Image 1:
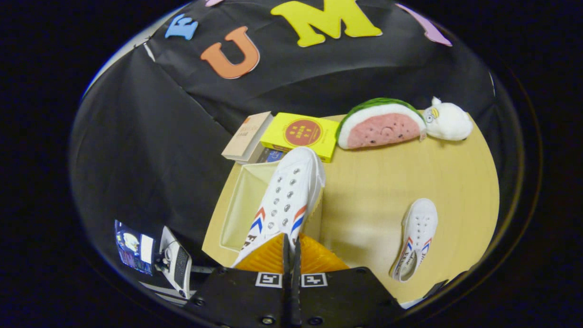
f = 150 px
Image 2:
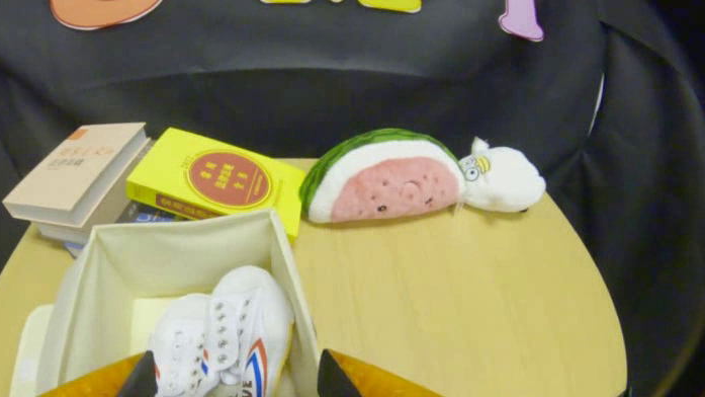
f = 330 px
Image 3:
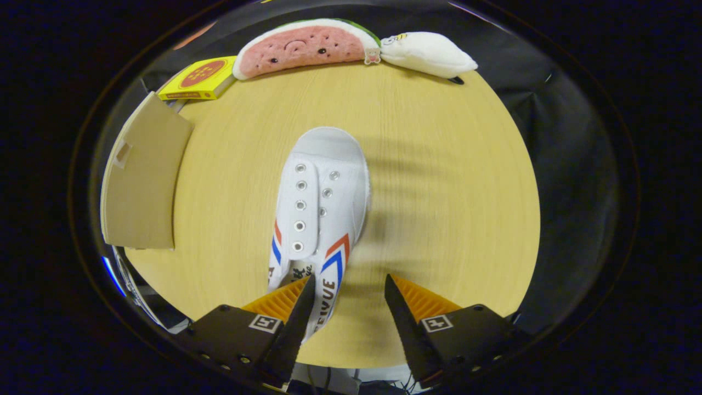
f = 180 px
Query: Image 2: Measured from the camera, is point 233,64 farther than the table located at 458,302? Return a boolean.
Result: true
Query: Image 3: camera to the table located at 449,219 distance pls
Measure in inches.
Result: Around 6.9 inches.
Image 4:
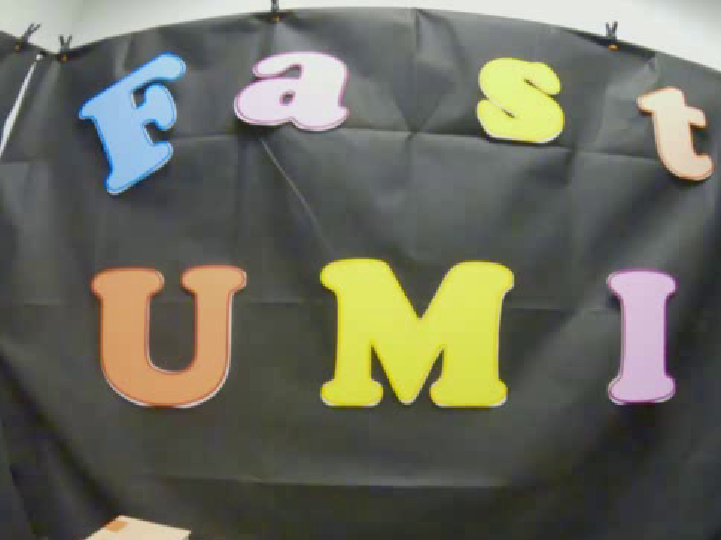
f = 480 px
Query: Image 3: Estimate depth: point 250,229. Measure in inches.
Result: The camera is 6.6 inches from point 250,229.
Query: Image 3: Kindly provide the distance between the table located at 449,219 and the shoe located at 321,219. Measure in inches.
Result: Looks like 5.4 inches.
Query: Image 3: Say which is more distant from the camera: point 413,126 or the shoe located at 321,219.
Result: Point 413,126 is the farther one.
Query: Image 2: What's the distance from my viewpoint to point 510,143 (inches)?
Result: Point 510,143 sits about 34.8 inches away.
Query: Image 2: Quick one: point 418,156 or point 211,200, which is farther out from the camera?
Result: Point 418,156 is further away.
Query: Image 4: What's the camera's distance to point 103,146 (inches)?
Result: Looks like 37.1 inches.
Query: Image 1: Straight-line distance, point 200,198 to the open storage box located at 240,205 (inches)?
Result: I'd say 25.7 inches.
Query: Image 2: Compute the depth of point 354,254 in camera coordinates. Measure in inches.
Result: Looks like 18.5 inches.
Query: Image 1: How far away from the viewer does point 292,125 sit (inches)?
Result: About 21.3 inches from the camera.
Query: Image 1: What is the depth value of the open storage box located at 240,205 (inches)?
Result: Around 15.0 inches.
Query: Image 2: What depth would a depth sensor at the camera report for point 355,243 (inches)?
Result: Approximately 19.4 inches.
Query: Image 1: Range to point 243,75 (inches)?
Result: The camera is 23.4 inches from point 243,75.
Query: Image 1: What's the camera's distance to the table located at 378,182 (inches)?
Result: Somewhere near 14.5 inches.
